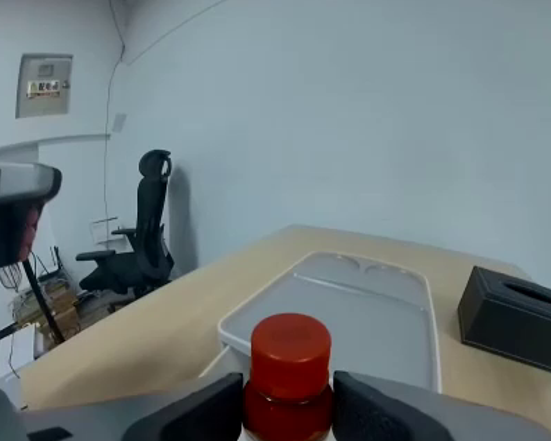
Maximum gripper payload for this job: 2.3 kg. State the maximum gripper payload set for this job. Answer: The maximum gripper payload is 2.3 kg.
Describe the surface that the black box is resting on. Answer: It is resting on a light wood-coloured tabletop.
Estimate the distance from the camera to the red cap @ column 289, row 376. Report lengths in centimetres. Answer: 6.1
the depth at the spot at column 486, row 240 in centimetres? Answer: 62.5
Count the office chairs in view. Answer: There is one office chair in view.
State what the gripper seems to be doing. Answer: The gripper seems to be holding a red-capped bottle near a grey tray.
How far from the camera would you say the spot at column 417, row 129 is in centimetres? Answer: 72.5
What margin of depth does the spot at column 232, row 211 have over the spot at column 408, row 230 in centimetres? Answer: 46.0
